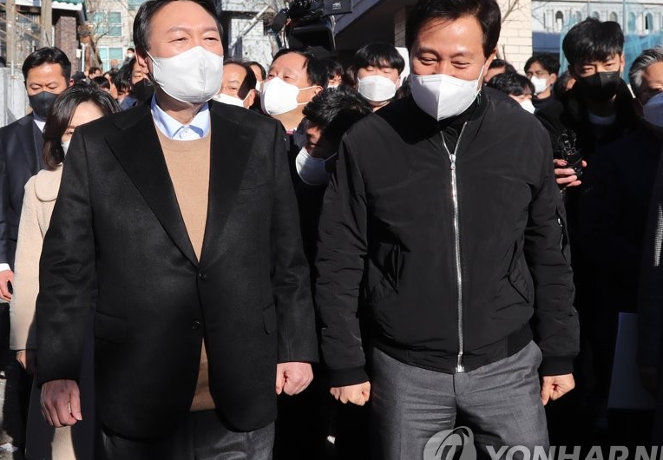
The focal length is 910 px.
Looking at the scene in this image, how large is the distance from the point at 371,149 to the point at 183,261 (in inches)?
28.4

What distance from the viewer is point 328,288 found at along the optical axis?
9.79ft

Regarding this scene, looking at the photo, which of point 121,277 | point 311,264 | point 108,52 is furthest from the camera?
point 108,52

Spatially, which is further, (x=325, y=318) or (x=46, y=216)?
(x=46, y=216)

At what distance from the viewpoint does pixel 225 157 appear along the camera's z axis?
2.94 metres

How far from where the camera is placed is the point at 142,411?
9.27 feet

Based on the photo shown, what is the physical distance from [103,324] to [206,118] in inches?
29.9

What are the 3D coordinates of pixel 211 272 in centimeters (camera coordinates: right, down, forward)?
(-37, 13, 282)

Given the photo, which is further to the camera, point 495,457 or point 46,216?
point 46,216

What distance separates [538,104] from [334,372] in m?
4.09

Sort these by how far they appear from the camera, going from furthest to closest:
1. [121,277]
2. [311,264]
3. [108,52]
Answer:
[108,52]
[311,264]
[121,277]

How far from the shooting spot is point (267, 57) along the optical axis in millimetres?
32016

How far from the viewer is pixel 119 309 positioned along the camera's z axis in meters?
2.82

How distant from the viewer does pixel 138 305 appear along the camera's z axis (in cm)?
280

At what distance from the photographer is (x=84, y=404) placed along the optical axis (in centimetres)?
394

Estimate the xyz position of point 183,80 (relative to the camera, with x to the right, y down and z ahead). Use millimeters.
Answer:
(-483, -489, 2945)

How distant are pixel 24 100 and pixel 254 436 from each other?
12219mm

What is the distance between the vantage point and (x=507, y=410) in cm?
295

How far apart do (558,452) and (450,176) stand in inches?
88.2

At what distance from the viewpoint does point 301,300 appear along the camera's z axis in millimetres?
3009

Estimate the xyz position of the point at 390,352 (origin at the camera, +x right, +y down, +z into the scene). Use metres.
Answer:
(0.19, 0.40, 3.00)

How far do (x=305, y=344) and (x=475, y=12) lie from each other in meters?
1.21

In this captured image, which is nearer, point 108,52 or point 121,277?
point 121,277
